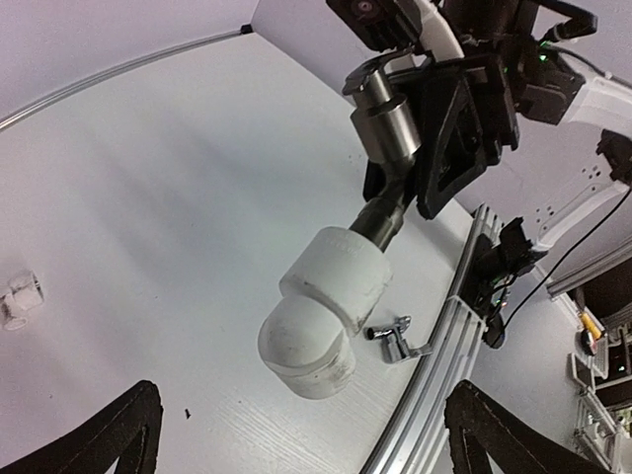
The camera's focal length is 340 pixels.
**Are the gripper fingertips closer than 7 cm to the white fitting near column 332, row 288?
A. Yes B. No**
A. Yes

